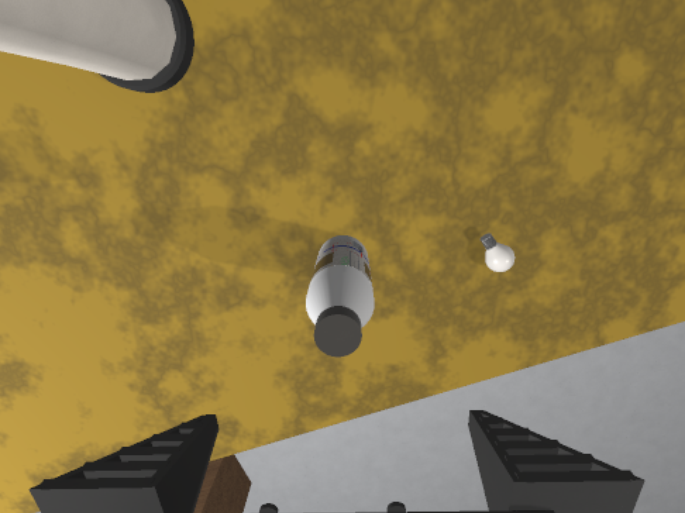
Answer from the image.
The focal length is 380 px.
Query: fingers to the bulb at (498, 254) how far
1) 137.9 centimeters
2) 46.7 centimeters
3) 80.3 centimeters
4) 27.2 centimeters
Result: 4) 27.2 centimeters
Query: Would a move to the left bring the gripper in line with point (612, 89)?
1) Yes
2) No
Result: 2) No
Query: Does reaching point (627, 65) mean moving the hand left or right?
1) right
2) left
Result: 1) right
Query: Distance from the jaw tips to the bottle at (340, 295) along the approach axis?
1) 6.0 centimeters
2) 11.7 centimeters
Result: 2) 11.7 centimeters
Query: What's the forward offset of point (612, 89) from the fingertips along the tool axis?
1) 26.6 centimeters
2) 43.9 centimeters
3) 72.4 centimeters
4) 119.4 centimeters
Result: 1) 26.6 centimeters
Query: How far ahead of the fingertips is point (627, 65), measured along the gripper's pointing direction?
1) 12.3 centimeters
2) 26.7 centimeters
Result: 2) 26.7 centimeters
